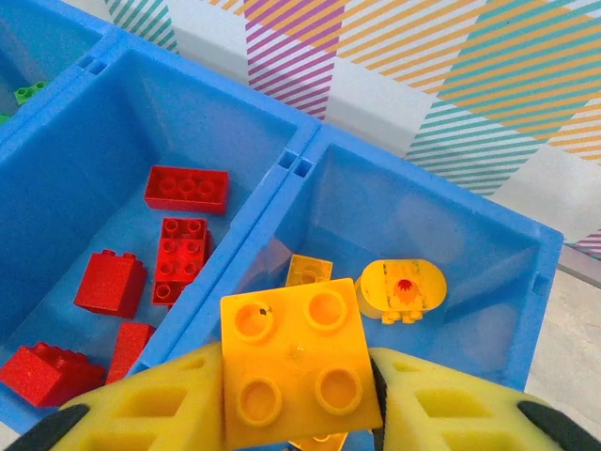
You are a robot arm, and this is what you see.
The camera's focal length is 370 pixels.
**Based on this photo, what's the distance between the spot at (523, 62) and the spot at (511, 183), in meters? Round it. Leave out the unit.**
0.12

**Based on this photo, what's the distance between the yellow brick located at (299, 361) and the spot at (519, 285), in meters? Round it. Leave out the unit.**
0.17

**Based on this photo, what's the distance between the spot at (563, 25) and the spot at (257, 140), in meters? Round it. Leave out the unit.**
0.19

